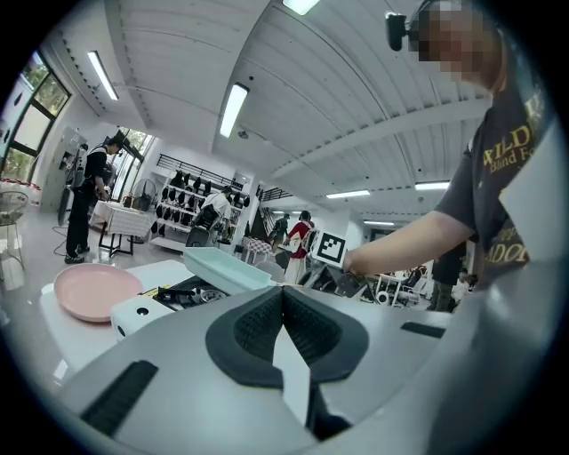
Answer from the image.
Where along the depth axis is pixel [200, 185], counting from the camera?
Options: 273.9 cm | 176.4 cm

273.9 cm

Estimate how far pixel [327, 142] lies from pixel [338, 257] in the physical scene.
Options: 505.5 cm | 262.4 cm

262.4 cm

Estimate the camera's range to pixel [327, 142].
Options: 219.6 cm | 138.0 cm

219.6 cm

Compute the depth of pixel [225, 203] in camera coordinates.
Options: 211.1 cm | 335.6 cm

211.1 cm

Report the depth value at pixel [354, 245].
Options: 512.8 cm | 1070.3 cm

512.8 cm

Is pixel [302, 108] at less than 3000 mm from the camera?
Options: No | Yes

Yes

